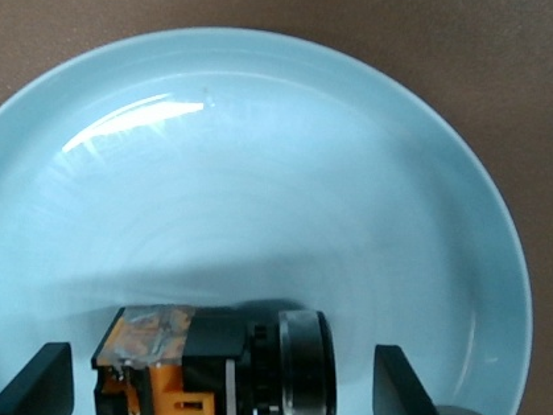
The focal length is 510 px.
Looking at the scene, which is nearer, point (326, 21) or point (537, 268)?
point (326, 21)

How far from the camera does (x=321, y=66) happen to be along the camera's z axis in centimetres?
13.7

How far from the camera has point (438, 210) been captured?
155mm

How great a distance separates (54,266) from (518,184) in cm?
14.8

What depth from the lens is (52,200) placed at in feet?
0.503

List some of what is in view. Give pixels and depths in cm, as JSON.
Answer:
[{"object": "blue plate", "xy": [225, 146], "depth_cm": 15.0}, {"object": "orange switch", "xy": [211, 378], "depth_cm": 13.8}]

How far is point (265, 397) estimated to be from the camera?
14.4cm

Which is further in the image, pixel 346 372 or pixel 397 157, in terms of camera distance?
pixel 346 372

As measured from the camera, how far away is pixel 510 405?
159 mm

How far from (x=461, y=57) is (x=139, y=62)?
94 millimetres

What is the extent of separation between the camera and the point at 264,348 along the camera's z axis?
0.147 meters

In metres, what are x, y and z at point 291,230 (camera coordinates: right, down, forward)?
(0.004, 0.007, 0.158)

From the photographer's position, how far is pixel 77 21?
14.8cm

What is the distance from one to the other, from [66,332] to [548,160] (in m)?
0.163

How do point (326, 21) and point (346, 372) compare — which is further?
point (346, 372)

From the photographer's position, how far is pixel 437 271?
0.161 meters

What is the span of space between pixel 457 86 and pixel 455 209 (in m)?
0.037

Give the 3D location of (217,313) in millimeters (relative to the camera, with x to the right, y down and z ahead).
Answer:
(-19, 34, 168)
